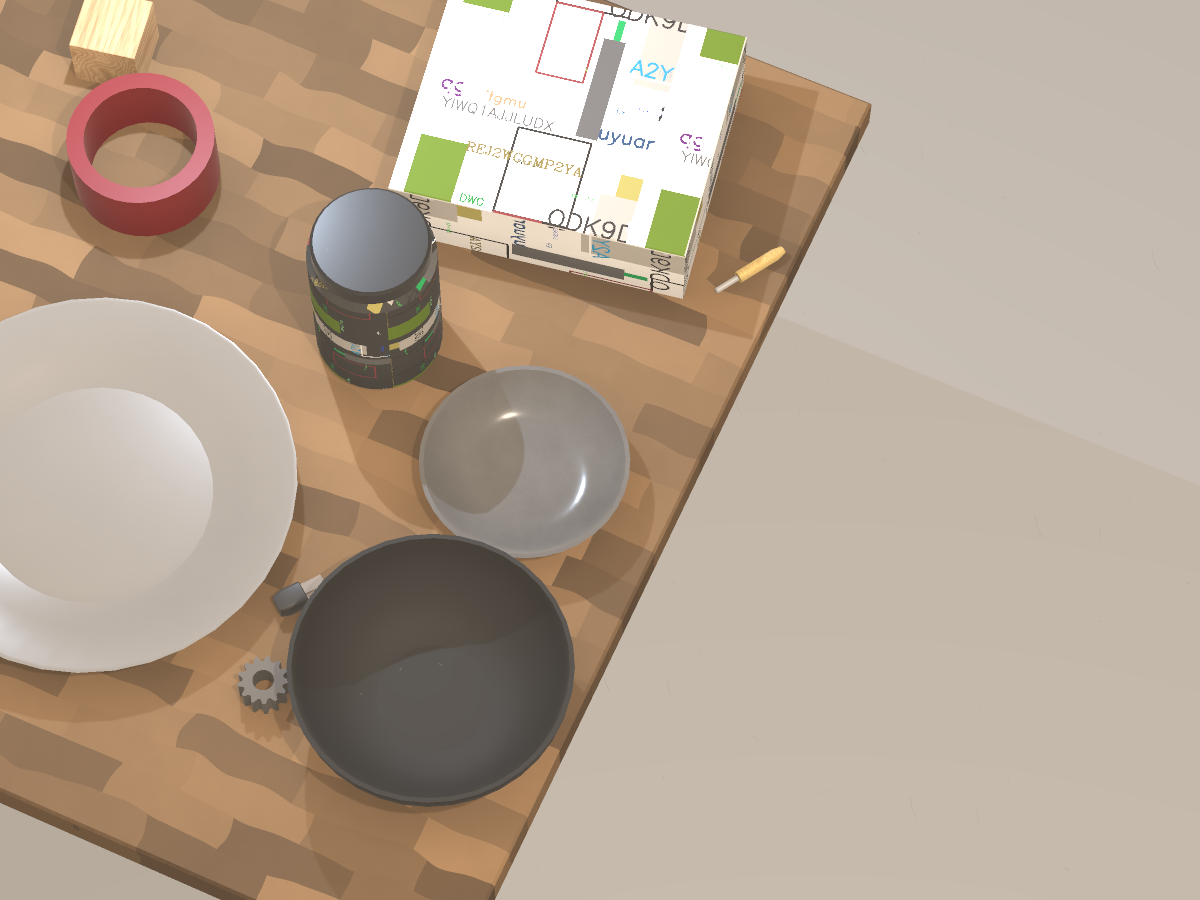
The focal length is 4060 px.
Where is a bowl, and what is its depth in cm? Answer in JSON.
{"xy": [524, 460], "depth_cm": 266.4}
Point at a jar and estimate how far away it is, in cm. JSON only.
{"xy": [375, 288], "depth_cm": 256.6}
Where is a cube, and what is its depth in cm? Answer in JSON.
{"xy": [113, 39], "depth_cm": 274.6}
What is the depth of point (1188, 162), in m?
3.70
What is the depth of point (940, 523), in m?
3.55
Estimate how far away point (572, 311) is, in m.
2.71
